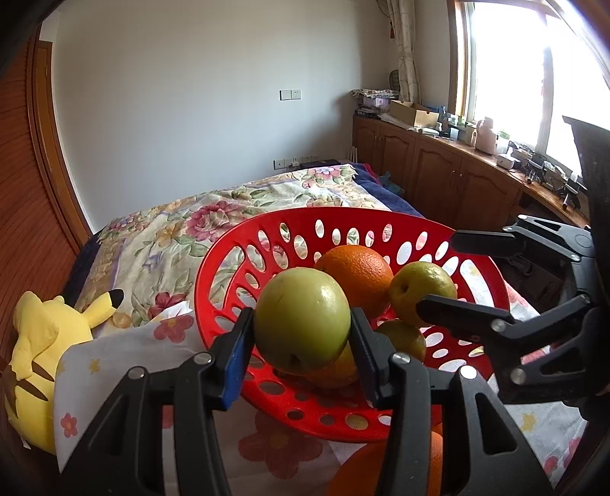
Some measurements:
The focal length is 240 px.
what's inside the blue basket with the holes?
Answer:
the basket with holes is actually red, and it has some round fruit in it.
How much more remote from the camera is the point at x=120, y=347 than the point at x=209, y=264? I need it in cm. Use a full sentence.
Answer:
The point at x=120, y=347 is more remote from the camera than the point at x=209, y=264 by 3.3 cm.
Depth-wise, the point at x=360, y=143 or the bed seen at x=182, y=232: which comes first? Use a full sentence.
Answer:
In the comparison between the point at x=360, y=143 and the bed seen at x=182, y=232, the closer to the camera is the bed seen at x=182, y=232.
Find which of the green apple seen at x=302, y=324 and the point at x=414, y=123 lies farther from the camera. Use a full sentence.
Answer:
Of the pair the green apple seen at x=302, y=324 and the point at x=414, y=123, the one farther out is the point at x=414, y=123.
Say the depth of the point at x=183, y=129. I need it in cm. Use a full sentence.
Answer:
From the lens, the point at x=183, y=129 is about 139.6 cm away.
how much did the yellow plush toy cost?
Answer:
there's no way to tell what the plush toy cost from the photo.
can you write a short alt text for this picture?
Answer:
a black gripper holds a piece of fruit over a basket in a bedroom with a bright window.
